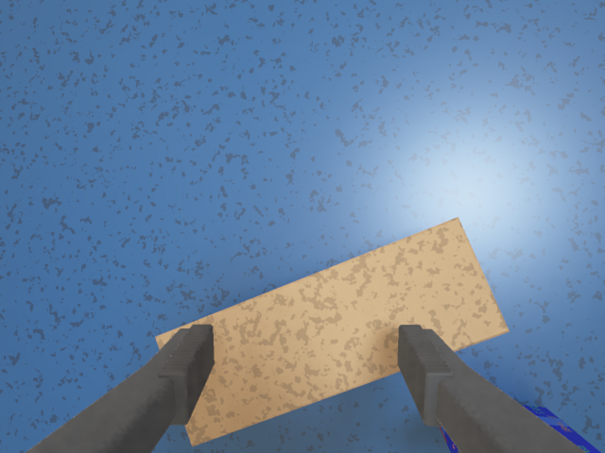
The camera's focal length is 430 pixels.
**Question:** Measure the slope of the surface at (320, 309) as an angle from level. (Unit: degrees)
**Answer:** 0°

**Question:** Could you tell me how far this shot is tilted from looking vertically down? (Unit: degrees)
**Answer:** 9°

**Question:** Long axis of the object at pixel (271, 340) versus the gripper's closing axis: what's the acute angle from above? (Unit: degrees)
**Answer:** 22°

